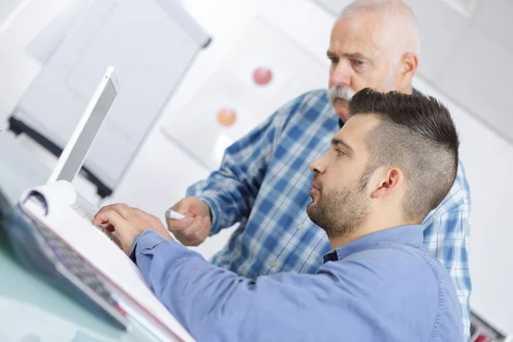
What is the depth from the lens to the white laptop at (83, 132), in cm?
87.3
